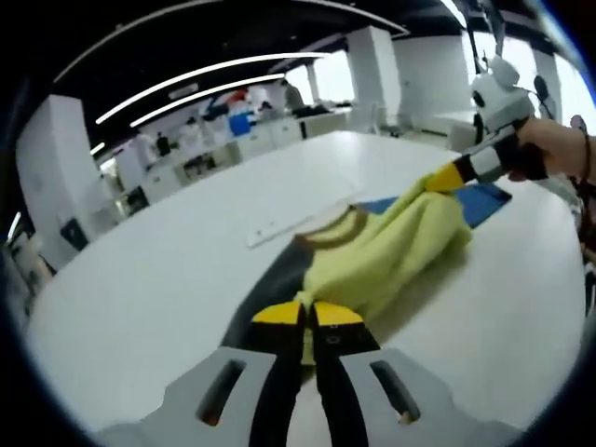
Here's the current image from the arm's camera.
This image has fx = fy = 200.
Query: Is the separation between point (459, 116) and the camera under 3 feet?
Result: No
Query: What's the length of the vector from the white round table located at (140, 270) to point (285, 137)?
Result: 7.2 feet
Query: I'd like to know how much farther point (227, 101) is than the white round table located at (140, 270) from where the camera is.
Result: 14.5 feet
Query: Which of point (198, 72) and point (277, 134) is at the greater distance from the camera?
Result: Point (198, 72)
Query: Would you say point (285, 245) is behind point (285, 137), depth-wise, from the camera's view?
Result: No
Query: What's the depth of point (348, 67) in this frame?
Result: 12.1 feet
